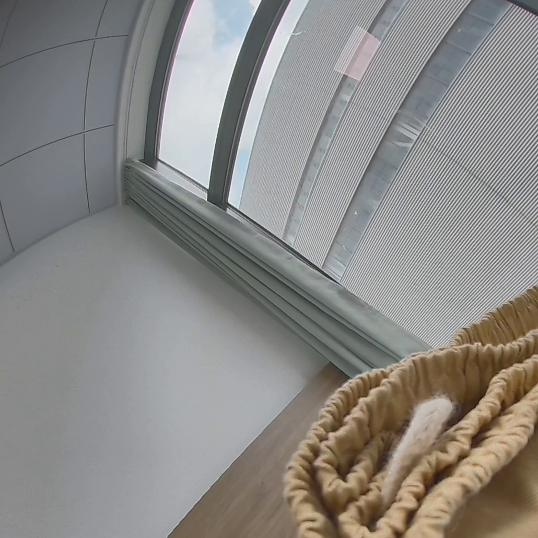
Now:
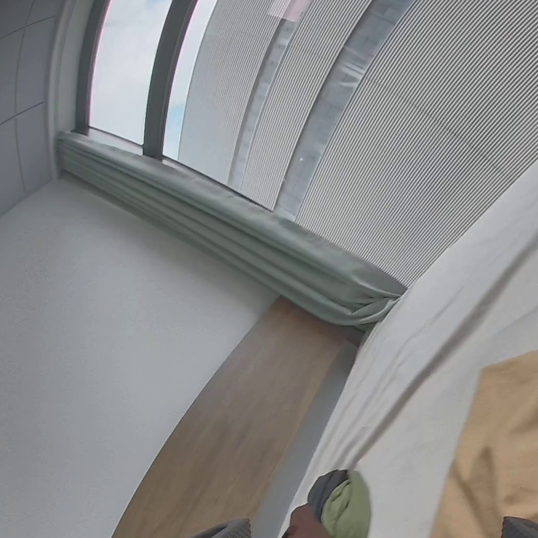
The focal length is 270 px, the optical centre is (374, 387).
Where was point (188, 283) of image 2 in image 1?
[241, 337]
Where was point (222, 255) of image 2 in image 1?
[277, 314]
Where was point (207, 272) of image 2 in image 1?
[260, 328]
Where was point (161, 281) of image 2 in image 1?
[214, 331]
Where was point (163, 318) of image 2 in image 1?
[212, 370]
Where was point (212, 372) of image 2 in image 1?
[254, 434]
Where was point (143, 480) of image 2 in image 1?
[170, 535]
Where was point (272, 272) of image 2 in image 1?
[325, 340]
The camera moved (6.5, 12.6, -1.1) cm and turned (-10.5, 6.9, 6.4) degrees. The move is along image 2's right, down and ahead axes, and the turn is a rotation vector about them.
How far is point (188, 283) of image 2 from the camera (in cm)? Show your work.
Match in image 1: (241, 337)
Lens distortion: too large to triangulate
Depth by eye ≈ 107.4 cm
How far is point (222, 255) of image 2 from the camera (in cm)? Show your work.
Match in image 1: (277, 314)
Lens distortion: too large to triangulate
Depth by eye ≈ 110.9 cm
